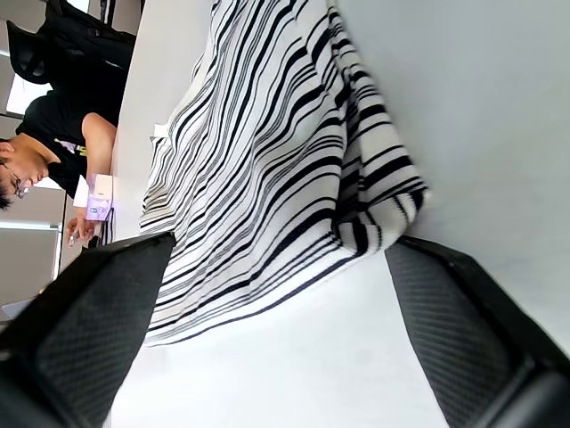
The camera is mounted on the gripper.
**Question:** Determine the distance from point <126, 305> to point <411, 239>. Use cm. Number only.
**Answer:** 8.2

**Question:** How far does point <438, 396> sit from point <357, 389>, in cm? Number only.
**Answer:** 4.6

**Question:** Is the distance from the camera to point <422, 153> smaller than the distance from the camera to point <126, 305>?
**Answer:** no

**Question:** Tell me how far into the scene point <411, 239> sits, measured from the camera. Use cm. Number only.
**Answer:** 8.2

**Question:** how far apart point <422, 153> and point <330, 35>
Use cm. Number only.
**Answer:** 8.2

**Question:** Tell me how far into the scene point <330, 35> sits, measured from the camera. Use cm. Number only.
**Answer:** 13.2

